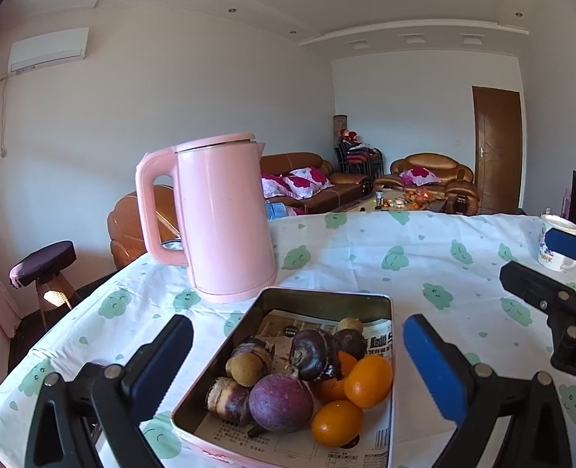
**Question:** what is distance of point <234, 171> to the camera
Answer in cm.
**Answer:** About 31.2 cm.

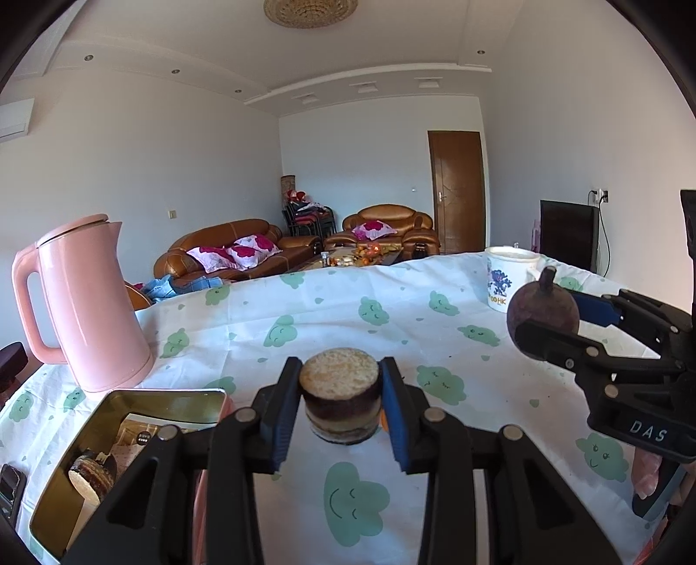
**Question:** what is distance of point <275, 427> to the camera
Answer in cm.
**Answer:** About 7.2 cm.

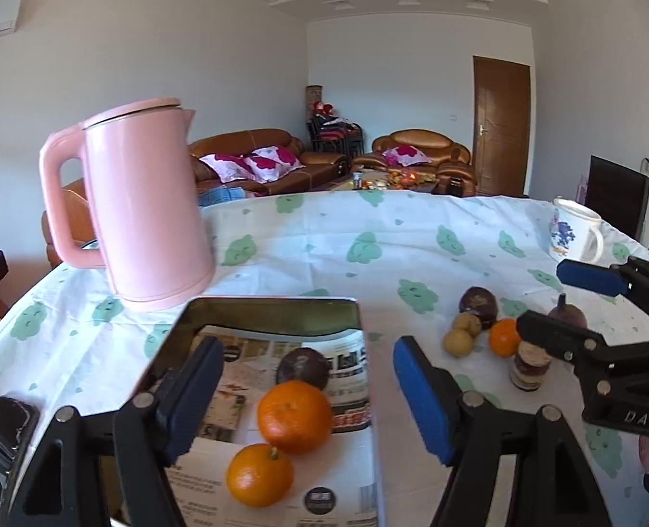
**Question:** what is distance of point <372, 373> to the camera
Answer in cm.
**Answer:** About 22.0 cm.

